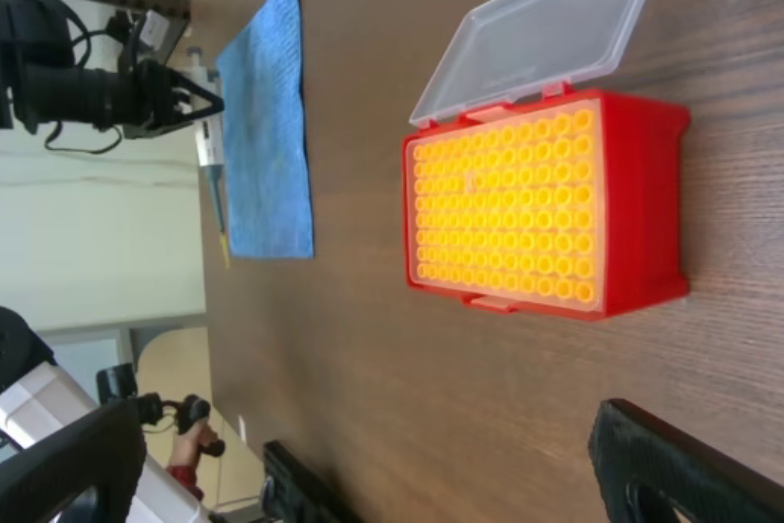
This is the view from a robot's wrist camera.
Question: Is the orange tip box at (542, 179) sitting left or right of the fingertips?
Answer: right

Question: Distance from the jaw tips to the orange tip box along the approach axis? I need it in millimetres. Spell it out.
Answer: one hundred twenty millimetres

